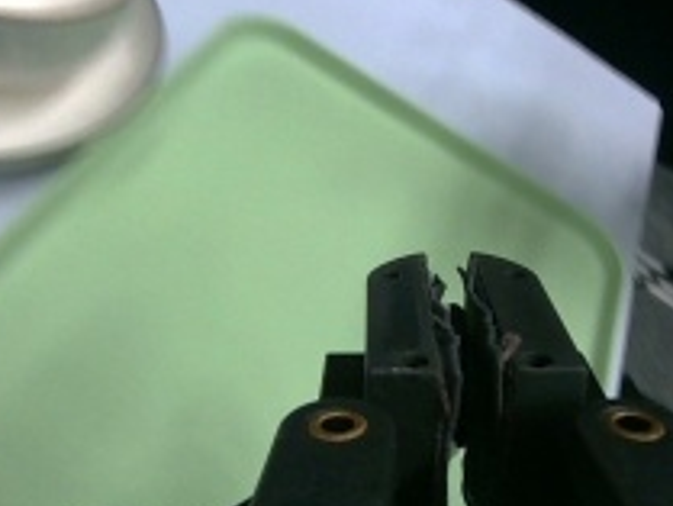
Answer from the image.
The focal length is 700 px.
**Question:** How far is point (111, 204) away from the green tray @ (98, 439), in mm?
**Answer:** 105

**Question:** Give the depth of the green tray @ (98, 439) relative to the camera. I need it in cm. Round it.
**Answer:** 25

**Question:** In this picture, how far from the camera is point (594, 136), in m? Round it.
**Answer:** 0.49

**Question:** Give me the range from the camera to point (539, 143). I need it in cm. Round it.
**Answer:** 46

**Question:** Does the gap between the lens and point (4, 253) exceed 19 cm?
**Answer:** Yes.

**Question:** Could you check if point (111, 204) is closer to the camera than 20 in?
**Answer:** Yes.

